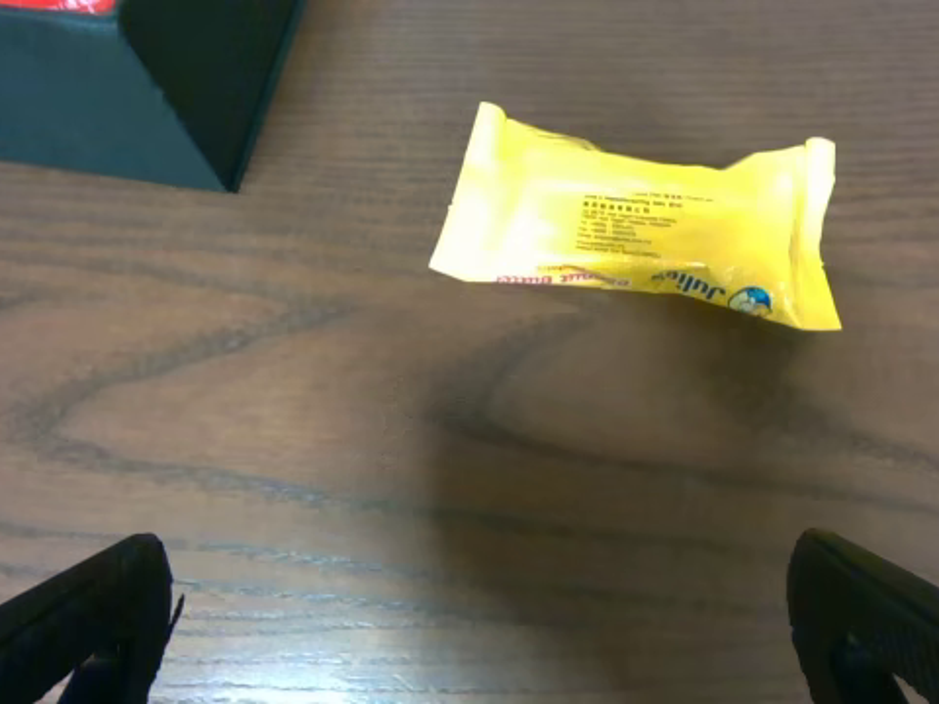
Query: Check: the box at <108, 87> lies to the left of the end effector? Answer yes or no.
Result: Yes
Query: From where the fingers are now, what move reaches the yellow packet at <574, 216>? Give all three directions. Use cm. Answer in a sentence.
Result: I'd say 3.3 cm to the right, 2.6 cm up and 13.1 cm forward.
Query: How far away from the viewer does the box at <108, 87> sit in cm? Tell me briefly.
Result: Close to 18.8 cm.
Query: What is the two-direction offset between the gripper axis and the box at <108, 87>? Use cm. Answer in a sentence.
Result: It's 10.9 cm to the left and 6.4 cm up in the gripper's frame.
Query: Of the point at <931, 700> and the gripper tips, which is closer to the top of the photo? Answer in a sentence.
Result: The gripper tips are closer to the top edge than the point at <931, 700>.
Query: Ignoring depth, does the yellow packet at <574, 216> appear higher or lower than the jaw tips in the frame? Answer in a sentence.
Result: The yellow packet at <574, 216> is higher in the frame.
